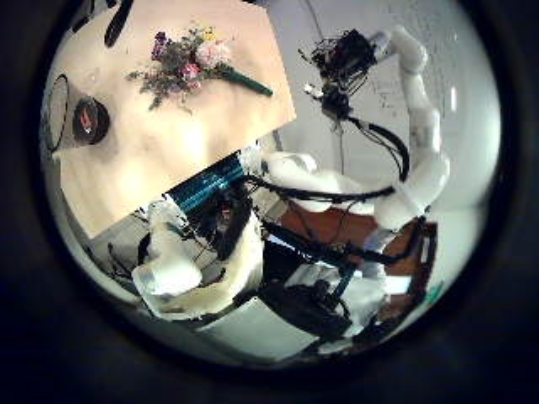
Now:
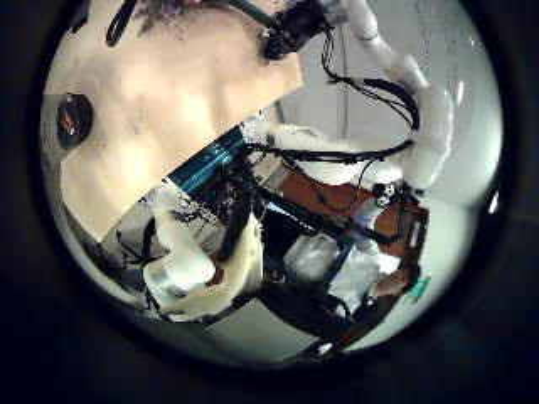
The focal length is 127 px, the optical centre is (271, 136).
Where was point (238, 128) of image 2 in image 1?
[236, 155]
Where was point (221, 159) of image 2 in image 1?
[218, 184]
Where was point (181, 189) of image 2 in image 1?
[178, 206]
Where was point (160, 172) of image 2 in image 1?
[161, 186]
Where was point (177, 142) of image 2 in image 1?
[180, 161]
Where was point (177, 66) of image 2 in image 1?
[187, 96]
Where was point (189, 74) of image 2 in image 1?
[196, 104]
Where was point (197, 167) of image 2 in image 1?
[196, 189]
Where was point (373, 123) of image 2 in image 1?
[368, 149]
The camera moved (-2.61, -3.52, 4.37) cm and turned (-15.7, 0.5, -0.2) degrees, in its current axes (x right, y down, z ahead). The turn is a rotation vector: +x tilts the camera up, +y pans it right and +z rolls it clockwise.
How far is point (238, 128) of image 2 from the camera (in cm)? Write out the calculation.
Same point in image 1: (236, 155)
Lens distortion: small
Corrected for the turn = (236, 155) rotated by (15.7, -0.5, 0.2) degrees = (235, 120)
Shift in y = 120 - 128 = -8 px, too small to triangulate
Estimated depth ≈ 51.0 cm
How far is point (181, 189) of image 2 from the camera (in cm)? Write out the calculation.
Same point in image 1: (178, 206)
Lens distortion: too large to triangulate
Estimated depth ≈ 37.7 cm
